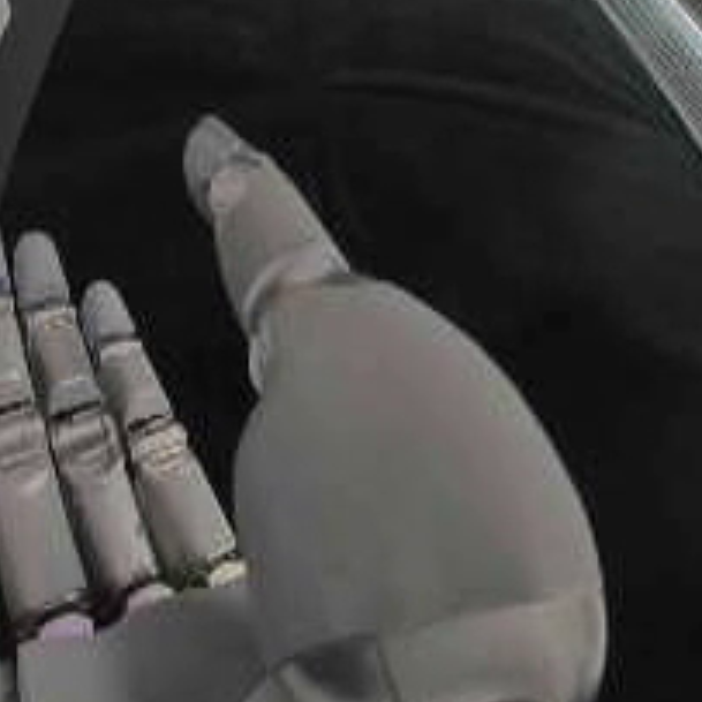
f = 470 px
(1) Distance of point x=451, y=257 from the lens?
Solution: Approximately 79.2cm.
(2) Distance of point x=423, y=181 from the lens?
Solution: Approximately 84.6cm.
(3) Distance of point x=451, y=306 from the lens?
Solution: Approximately 75.0cm.
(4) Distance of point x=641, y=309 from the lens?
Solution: Approximately 85.6cm.
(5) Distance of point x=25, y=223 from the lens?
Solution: Approximately 64.0cm.
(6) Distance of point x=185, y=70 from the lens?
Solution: Approximately 84.6cm.
